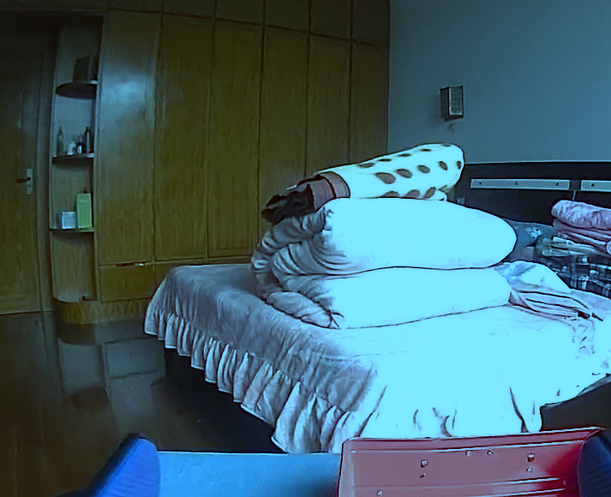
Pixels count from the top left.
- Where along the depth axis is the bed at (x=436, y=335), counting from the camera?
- The depth is 1.24 m.
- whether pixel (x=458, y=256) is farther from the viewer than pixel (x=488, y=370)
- yes
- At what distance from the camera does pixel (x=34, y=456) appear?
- It's about 1.51 m away.
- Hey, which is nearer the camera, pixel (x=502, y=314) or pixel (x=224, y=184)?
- Pixel (x=502, y=314) is nearer the lens.
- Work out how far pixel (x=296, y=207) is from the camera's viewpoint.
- Looks like 1.40 m.
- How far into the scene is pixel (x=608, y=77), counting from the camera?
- 2.49 m, roughly.
